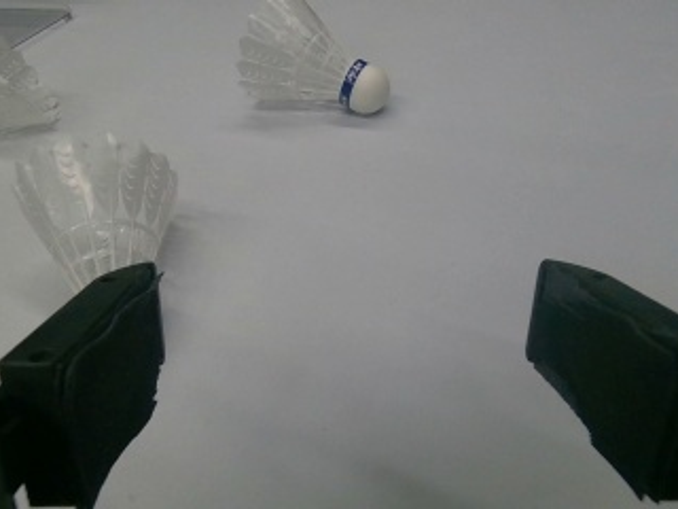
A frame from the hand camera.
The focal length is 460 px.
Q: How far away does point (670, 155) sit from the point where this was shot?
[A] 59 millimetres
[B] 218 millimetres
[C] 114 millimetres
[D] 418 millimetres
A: [B]
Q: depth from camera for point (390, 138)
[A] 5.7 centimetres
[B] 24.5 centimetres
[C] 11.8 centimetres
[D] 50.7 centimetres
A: [B]
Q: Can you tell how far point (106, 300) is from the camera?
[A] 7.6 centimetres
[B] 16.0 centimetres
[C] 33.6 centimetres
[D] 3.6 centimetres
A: [A]
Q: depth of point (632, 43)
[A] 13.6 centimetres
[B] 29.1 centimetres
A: [B]
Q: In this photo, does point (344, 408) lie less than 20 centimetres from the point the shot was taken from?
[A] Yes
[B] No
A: [A]
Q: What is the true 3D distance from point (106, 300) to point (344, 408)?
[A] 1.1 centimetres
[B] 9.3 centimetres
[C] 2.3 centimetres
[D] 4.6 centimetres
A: [B]
